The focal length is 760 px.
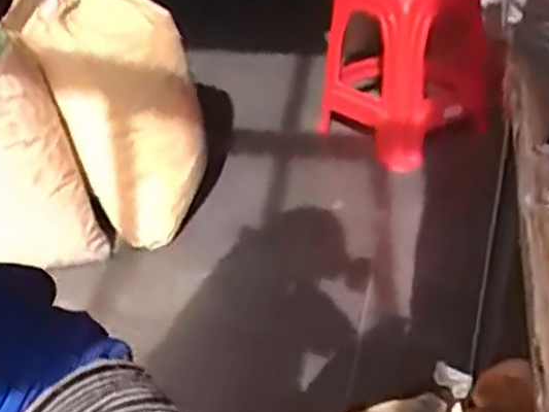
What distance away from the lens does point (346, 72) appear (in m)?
2.269

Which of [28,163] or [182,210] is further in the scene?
[182,210]

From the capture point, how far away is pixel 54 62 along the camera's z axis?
1.726 m

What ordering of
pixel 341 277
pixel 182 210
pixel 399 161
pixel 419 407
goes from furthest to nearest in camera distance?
pixel 399 161, pixel 182 210, pixel 341 277, pixel 419 407

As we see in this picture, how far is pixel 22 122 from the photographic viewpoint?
62.65 inches

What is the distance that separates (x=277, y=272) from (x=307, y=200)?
0.476 meters

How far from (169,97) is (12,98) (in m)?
0.332

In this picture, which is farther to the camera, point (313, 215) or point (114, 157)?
point (313, 215)

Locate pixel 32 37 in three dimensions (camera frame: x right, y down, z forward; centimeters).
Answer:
(-57.2, -39.8, 179.0)

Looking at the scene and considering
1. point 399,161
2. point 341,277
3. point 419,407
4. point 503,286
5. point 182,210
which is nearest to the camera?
point 419,407

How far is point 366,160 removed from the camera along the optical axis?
215.6 cm

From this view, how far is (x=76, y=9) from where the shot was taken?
5.874 feet

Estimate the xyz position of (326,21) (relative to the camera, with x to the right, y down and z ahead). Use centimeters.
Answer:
(17.5, -62.9, 256.7)

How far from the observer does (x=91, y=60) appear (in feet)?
5.555

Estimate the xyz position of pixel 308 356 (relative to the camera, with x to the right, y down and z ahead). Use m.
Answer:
(0.066, 0.294, 1.485)

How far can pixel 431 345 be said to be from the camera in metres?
1.624

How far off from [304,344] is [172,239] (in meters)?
0.477

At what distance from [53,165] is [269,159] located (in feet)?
2.312

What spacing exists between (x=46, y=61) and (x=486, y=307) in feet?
3.641

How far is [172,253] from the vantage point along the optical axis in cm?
180.4

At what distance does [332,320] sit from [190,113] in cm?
58.3

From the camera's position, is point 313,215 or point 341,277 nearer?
point 341,277

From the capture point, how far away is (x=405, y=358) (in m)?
1.668
